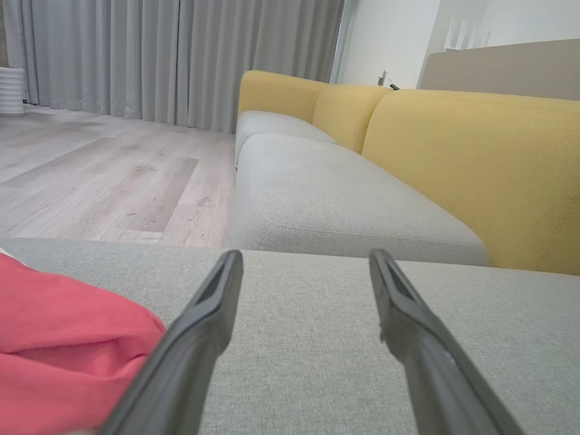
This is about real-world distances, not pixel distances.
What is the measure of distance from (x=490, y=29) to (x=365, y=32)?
3.878 feet

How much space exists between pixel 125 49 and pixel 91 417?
12.166ft

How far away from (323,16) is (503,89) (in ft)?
8.591

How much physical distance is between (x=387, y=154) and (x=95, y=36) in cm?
309.3

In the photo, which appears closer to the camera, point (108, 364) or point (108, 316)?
point (108, 364)

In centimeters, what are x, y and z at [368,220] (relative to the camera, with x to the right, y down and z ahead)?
(16.5, 0.6, 66.4)

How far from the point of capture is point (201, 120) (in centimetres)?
343.0

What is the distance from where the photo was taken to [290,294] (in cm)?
32.0

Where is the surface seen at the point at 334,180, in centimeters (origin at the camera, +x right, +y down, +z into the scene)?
(11.7, -9.7, 84.6)

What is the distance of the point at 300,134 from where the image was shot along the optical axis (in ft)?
5.776

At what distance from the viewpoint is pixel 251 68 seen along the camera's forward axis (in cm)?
333.0

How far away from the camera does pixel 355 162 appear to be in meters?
1.181

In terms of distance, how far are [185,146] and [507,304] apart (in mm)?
2502

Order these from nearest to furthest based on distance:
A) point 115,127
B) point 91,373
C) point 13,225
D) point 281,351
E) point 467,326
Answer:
point 91,373
point 281,351
point 467,326
point 13,225
point 115,127

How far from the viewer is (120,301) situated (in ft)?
0.672

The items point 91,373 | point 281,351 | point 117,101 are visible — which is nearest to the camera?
point 91,373

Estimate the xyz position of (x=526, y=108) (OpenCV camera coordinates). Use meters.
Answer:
(0.587, -0.272, 0.768)

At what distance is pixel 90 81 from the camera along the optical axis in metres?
3.144

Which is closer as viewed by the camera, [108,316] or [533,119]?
[108,316]

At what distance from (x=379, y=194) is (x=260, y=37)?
3033 millimetres

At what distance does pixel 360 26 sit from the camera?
2.711 m

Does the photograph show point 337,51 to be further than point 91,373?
Yes

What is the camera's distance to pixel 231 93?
3.387 metres
